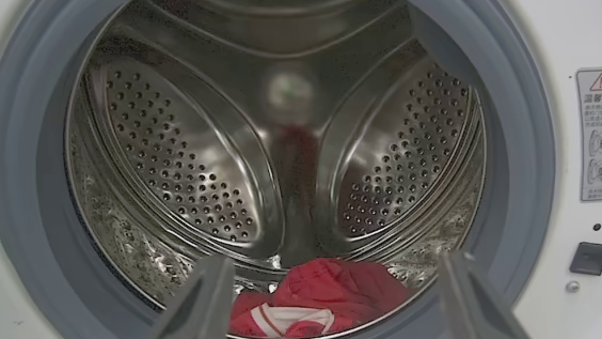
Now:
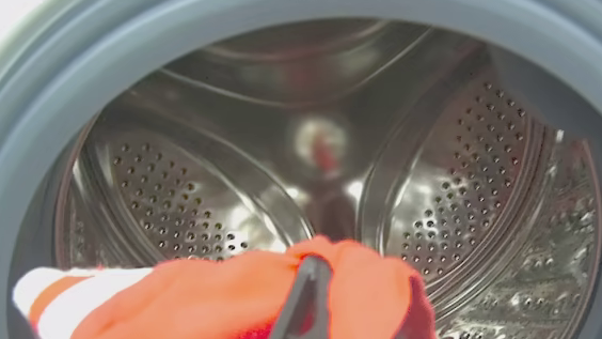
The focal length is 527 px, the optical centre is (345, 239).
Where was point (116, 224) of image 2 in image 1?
[101, 140]
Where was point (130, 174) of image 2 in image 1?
[119, 99]
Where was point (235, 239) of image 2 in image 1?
[206, 171]
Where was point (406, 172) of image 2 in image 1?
[360, 129]
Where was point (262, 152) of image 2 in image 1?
[239, 95]
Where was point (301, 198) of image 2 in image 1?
[269, 141]
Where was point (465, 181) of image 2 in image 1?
[411, 145]
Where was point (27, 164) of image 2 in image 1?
[69, 31]
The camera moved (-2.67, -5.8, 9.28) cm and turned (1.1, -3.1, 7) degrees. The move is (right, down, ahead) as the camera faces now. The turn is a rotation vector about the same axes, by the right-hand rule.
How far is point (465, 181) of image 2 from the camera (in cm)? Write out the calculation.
Match in image 1: (411, 145)
Lens distortion: small
Corrected for the turn = (411, 145) rotated by (-1.1, 3.1, -7) degrees = (428, 146)
Disparity in x = 428 - 465 = -37 px
Pixels from centre = 428 - 345 = 83 px
Depth = (focal length × move right - pixels from centre × move ahead) / disparity = (527 × (-2.67) - 83 × 9.28) / (-37) = (-1407.09 - 770.24) / (-37) = -2177.33 / (-37) = 58.8 cm
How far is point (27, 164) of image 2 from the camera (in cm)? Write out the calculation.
Match in image 1: (69, 31)
Lens distortion: small
Corrected for the turn = (69, 31) rotated by (-1.1, 3.1, -7) degrees = (84, 80)
Disparity in y = 80 - 164 = -84 px
Pixels from centre = 80 - 239 = -159 px
Depth = (focal length × move down - pixels from centre × move ahead) / disparity = (527 × (-5.8) - (-159) × 9.28) / (-84) = (-3056.6 - (-1475.52)) / (-84) = -1581.08 / (-84) = 18.8 cm
